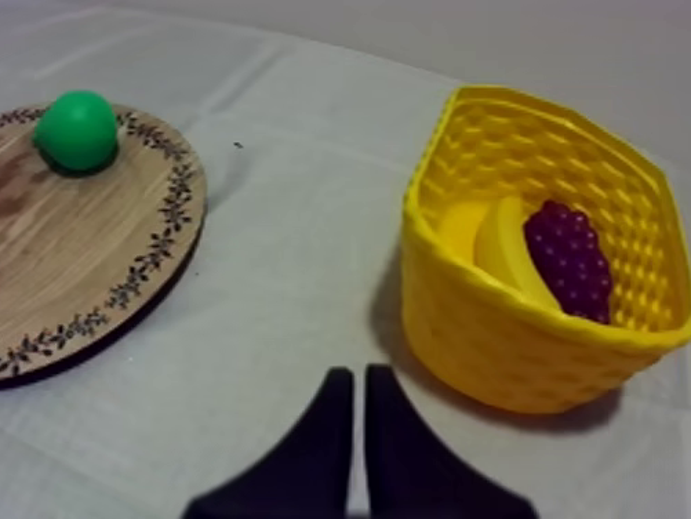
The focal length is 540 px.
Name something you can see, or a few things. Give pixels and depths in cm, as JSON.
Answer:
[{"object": "yellow basket", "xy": [511, 345], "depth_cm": 24.7}, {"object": "banana", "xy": [502, 246], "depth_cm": 36.3}]

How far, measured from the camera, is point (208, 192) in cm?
40.1

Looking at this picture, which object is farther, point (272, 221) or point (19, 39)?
point (19, 39)

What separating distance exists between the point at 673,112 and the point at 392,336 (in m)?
0.48

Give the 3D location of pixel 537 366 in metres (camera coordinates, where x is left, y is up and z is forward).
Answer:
(-0.095, -0.053, 0.251)

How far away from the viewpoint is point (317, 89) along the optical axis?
0.53 metres

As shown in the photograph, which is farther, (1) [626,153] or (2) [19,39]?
(2) [19,39]

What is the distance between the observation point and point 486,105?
1.225 feet

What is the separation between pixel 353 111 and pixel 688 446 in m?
0.42

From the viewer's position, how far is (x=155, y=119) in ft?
1.45

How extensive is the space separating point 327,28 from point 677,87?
43.2 centimetres

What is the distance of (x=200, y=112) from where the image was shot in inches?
18.74

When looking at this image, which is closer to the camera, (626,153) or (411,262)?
(411,262)

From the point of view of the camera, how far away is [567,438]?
11.67 inches

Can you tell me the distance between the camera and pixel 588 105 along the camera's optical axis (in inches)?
22.70

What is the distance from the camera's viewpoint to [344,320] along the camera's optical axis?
1.102 ft

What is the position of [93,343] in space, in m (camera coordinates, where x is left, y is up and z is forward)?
(0.151, -0.049, 0.292)

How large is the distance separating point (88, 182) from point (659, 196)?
1.430 feet
